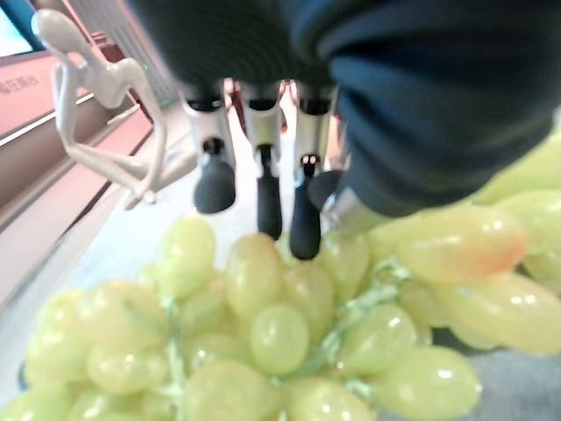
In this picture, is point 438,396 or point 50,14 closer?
point 438,396

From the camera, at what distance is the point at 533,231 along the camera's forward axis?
3.78 inches

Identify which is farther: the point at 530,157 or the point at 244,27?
the point at 530,157

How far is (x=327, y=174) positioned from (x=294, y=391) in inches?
3.02

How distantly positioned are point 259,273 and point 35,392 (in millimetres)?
81

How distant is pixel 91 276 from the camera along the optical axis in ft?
0.883

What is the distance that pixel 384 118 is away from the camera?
0.171 ft

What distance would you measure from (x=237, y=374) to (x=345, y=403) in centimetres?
3.3

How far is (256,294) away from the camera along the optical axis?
0.097 metres

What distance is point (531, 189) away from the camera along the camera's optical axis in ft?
0.355

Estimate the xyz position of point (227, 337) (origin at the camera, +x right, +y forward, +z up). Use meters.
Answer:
(-0.021, 0.099, -0.040)

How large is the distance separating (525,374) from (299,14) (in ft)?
0.457

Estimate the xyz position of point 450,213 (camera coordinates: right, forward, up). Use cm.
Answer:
(5.8, 9.6, 0.5)

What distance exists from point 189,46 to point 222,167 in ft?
0.141

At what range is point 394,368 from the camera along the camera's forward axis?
95 millimetres

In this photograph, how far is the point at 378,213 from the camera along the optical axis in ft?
0.248

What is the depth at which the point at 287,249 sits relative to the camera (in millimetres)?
118

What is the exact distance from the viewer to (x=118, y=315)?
0.085 metres

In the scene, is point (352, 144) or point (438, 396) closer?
point (352, 144)

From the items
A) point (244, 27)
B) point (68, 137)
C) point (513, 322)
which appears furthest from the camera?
point (68, 137)

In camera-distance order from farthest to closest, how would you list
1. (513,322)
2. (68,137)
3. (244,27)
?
1. (68,137)
2. (513,322)
3. (244,27)

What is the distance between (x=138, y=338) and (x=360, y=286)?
0.082 m

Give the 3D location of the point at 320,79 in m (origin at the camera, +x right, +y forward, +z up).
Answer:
(0.011, 0.085, 0.046)
